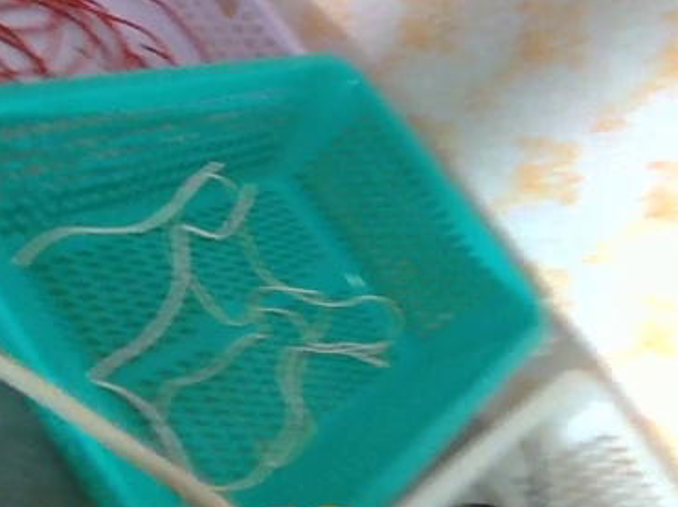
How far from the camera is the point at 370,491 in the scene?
0.328 m

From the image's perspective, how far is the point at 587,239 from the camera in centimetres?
52.3

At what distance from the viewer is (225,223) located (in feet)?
1.712

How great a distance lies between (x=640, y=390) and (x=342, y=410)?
22.1 cm

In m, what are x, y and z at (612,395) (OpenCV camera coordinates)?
(0.202, 0.106, 0.535)

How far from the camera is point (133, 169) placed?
43.9cm

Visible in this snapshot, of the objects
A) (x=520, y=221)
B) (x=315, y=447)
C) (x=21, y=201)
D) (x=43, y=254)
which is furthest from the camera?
(x=520, y=221)

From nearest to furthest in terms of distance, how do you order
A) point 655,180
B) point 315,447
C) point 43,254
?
1. point 43,254
2. point 315,447
3. point 655,180

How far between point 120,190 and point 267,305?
0.127 metres

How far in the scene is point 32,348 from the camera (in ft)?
0.884

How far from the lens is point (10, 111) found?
13.08 inches

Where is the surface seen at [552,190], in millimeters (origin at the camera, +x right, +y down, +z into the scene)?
(154, -46, 529)

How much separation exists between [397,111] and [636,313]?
237 millimetres

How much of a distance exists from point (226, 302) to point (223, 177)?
3.91 inches

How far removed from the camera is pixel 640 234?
0.501 meters

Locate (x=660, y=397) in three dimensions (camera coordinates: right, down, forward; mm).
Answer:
(230, 104, 519)

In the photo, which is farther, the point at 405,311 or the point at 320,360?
the point at 405,311

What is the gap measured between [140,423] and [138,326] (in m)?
0.063

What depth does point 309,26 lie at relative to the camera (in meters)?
0.612

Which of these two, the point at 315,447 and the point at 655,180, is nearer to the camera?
the point at 315,447

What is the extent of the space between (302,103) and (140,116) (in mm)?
162

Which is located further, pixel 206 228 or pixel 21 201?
pixel 206 228

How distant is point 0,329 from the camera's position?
336 mm
